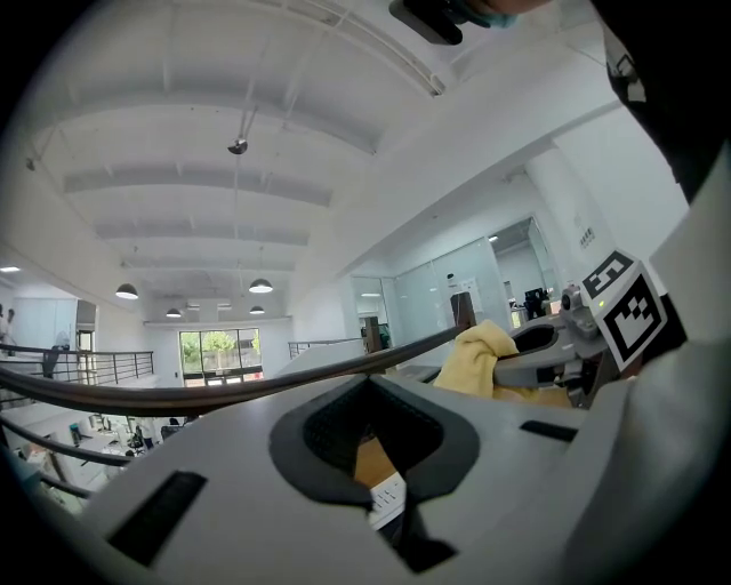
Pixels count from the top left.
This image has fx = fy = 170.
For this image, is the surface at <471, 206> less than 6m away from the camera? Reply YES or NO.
YES
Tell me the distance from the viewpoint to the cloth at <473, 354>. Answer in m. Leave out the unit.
0.16
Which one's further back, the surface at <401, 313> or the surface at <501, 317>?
surface at <401, 313>
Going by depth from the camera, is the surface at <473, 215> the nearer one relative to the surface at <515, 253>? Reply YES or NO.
YES
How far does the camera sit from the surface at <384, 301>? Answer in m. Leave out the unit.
4.31
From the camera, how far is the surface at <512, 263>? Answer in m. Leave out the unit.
4.51
